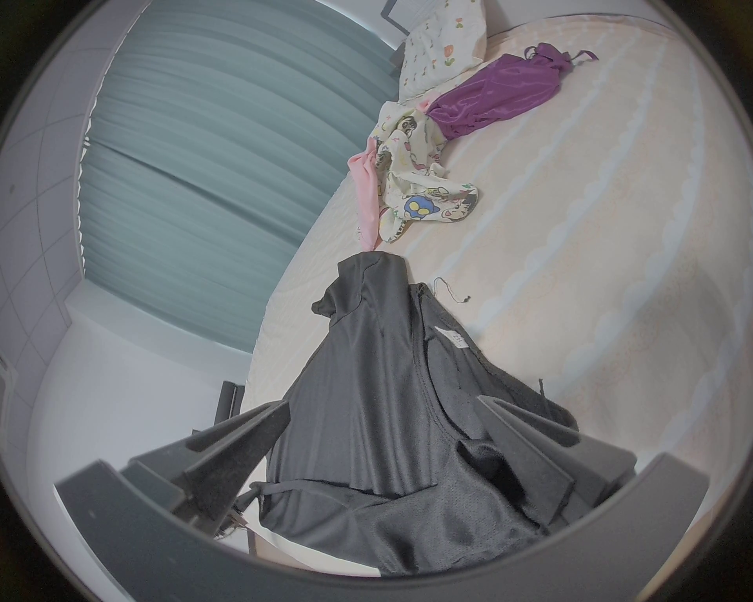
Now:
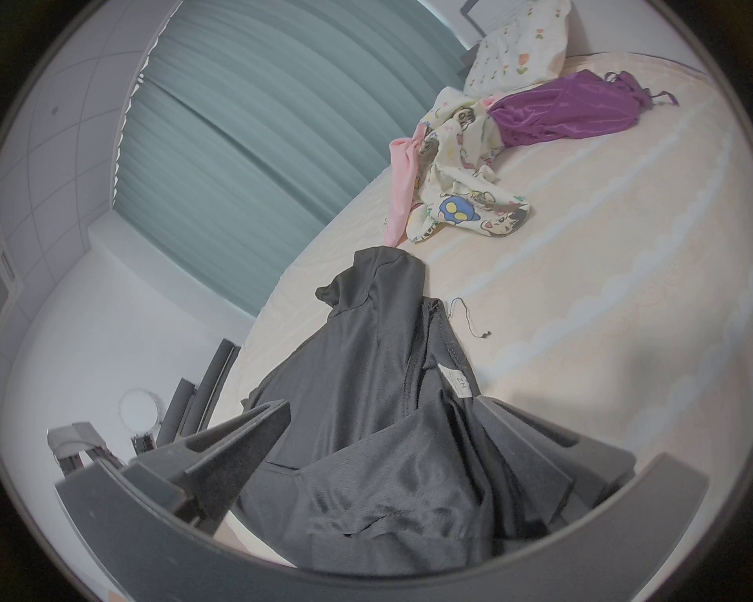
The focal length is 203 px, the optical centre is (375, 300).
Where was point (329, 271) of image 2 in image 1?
[316, 287]
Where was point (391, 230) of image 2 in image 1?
[366, 236]
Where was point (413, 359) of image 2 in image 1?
[415, 335]
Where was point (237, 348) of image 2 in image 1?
[240, 387]
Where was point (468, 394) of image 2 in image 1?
[465, 345]
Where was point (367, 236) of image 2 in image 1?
[344, 247]
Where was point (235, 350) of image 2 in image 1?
[238, 389]
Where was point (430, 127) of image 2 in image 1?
[379, 140]
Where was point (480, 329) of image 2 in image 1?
[461, 296]
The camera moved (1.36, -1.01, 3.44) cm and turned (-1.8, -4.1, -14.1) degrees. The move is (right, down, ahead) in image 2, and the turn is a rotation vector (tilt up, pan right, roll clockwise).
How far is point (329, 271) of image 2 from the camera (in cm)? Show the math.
Same point in image 1: (316, 287)
Lens distortion: small
Without the rotation = (316, 287) rotated by (1.8, 4.1, 14.1) degrees = (337, 269)
Shift in x = 337 − 329 = 8 px, too small to triangulate
Estimated depth ≈ 52.1 cm
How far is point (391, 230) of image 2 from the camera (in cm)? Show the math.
Same point in image 1: (366, 236)
Lens distortion: small
Without the rotation = (366, 236) rotated by (1.8, 4.1, 14.1) degrees = (397, 230)
Shift in x = 397 − 391 = 6 px, too small to triangulate
Estimated depth ≈ 31.2 cm
